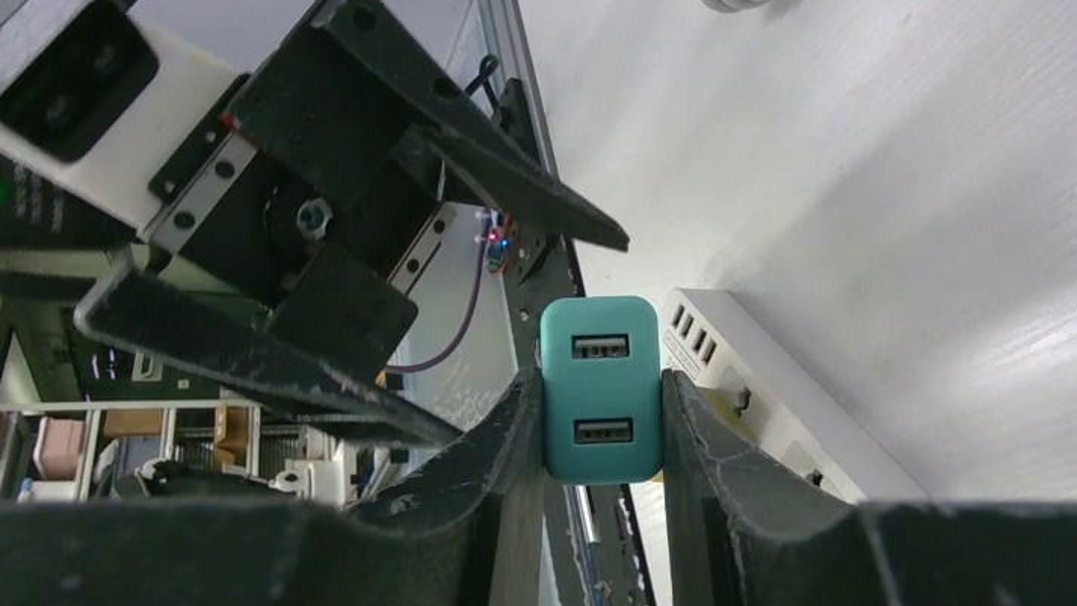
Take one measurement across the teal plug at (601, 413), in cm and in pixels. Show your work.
Actual size: about 3.9 cm
Edges: (598, 298), (604, 484)
Size in pixels = sqrt((604 - 598)^2 + (484 - 298)^2) = 186 px
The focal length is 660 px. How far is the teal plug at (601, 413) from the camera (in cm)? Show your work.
Depth = focal length * actual size / size in pixels = 660 * 3.9 / 186 = 13.8 cm
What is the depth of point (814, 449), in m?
0.251
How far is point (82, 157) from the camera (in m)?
0.186
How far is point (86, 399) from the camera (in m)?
3.586
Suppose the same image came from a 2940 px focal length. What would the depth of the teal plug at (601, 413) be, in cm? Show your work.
Depth = focal length * actual size / size in pixels = 2940 * 3.9 / 186 = 61.6 cm
